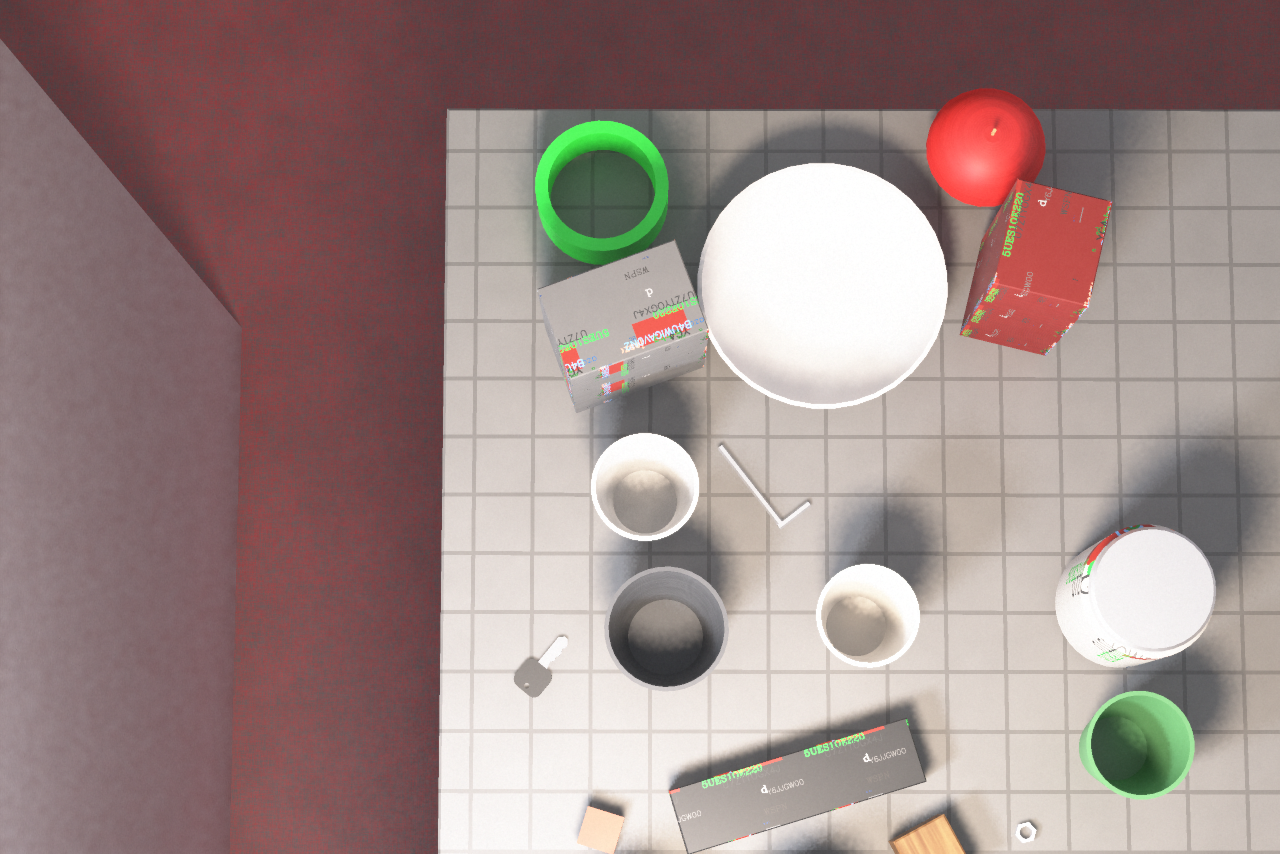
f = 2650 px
So how far away from us is pixel x=437, y=192 in this picture? Reply in plain English.
=> The camera is 2.87 metres from pixel x=437, y=192.
So how far away from us is the box @ x=625, y=326 in this picture? Reply in plain English.
=> The camera is 1.74 metres from the box @ x=625, y=326.
So how far away from us is the hex key @ x=759, y=495 in this picture? Reply in plain English.
=> The camera is 1.87 metres from the hex key @ x=759, y=495.
So how far away from us is pixel x=599, y=121 in this picture? Reply in plain English.
=> The camera is 1.87 metres from pixel x=599, y=121.
